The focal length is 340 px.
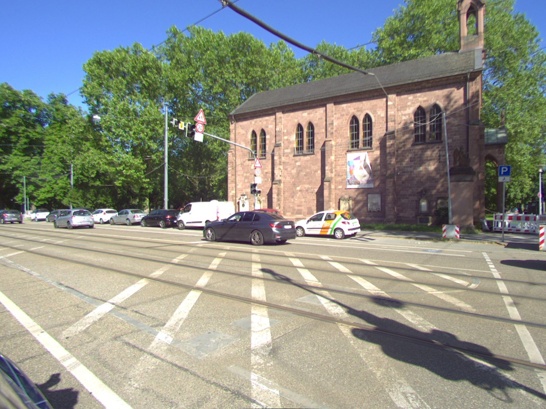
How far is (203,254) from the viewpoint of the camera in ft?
38.5

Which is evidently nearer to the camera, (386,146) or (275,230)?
(275,230)

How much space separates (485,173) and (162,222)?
2300 centimetres

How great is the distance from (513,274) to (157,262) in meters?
9.18

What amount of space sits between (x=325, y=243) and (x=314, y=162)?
11503 millimetres

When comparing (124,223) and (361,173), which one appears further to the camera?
(124,223)

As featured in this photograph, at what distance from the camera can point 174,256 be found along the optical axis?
1110cm

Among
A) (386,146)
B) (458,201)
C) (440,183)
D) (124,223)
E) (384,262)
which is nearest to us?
(384,262)

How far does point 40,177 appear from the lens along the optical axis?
5366cm

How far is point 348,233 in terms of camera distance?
56.3 ft

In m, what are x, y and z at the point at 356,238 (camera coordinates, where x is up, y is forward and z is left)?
(-1.79, 18.13, -4.49)

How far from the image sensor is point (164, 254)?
1179 cm

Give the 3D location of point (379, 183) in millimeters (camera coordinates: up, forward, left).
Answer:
(1406, 23729, -7519)

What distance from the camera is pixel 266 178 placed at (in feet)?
94.7

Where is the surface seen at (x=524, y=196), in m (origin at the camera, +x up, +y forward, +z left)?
(1.09, 44.33, -33.54)

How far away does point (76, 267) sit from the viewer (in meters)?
9.16

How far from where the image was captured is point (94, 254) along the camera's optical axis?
11897 mm

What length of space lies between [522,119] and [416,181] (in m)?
13.5

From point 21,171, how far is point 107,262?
179ft

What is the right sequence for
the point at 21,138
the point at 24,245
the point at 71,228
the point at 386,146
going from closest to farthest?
the point at 24,245
the point at 386,146
the point at 71,228
the point at 21,138

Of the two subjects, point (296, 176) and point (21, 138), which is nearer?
point (296, 176)

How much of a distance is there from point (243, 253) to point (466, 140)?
16.8 metres

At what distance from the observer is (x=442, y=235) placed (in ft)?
51.2
